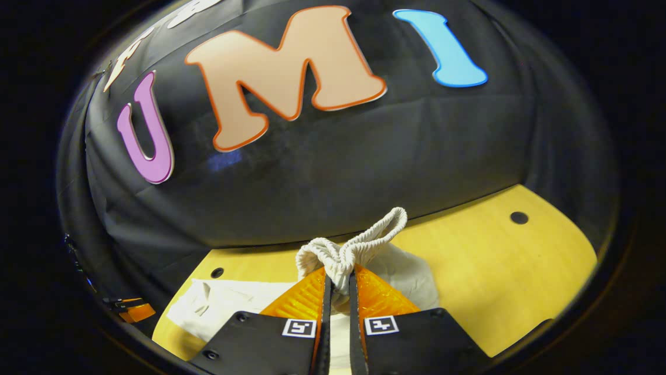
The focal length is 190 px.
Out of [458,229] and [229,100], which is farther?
[458,229]

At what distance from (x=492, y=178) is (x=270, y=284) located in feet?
1.98

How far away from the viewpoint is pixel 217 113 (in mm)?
279

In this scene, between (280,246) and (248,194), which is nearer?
(248,194)

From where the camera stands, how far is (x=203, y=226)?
41.6cm

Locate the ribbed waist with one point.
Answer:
(351, 247)

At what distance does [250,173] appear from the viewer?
348 mm

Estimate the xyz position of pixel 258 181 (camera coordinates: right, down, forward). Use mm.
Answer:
(-149, -15, 357)

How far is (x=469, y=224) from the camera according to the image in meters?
0.35

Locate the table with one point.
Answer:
(489,277)

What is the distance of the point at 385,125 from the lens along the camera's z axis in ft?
1.04

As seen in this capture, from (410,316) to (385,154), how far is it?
317mm

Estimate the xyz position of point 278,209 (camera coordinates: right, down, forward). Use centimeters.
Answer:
(-11.8, 5.3, 39.2)

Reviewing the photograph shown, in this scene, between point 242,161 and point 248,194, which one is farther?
point 248,194

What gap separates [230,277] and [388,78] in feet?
2.05

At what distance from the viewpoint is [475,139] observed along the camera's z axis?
1.029 feet

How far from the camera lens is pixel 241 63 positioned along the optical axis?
24.1 centimetres

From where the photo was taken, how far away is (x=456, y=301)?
0.19 meters

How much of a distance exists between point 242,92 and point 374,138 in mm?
263
